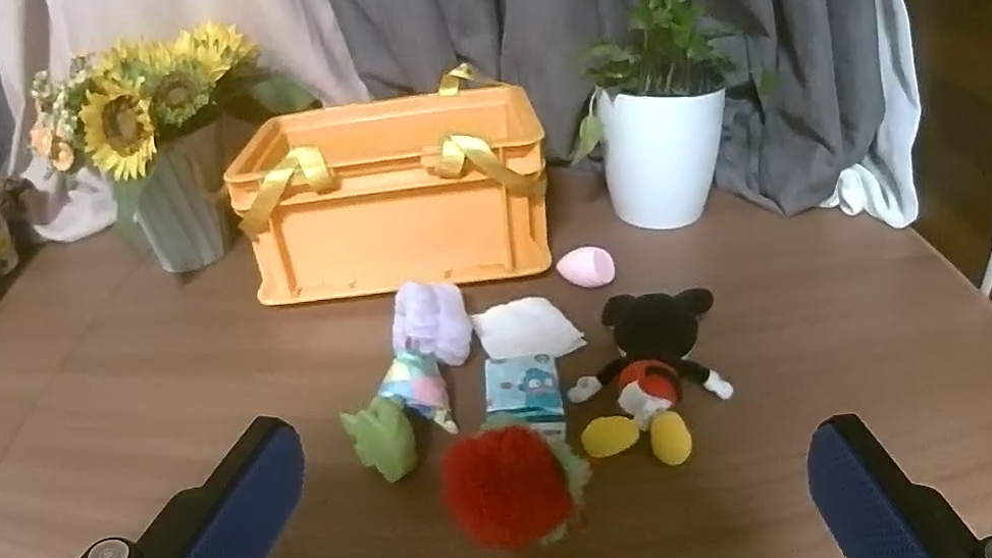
1. Which one's nearer, the black mouse plush at column 656, row 328 or the white plant pot at column 661, row 145?
The black mouse plush
2. From this photo, how wide is the white plant pot at column 661, row 145?
119 millimeters
3. How far apart, point to point, are the black mouse plush at column 656, row 328 and the white plant pot at column 661, row 145?
230 millimeters
